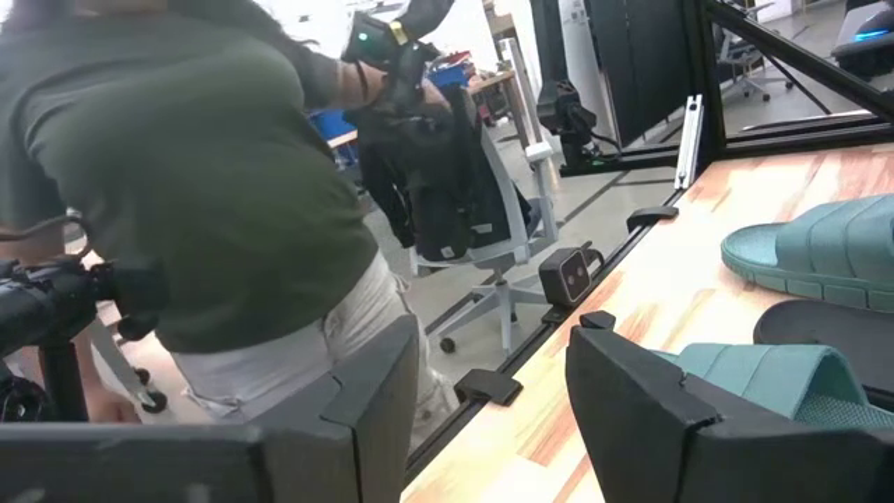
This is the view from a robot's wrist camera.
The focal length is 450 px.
If the left and right halves of the photo were swapped, would the black slide at [843, 334] end up in the right half? No
Should a person facing the camera turn left to look at the black slide at [843, 334]? Yes
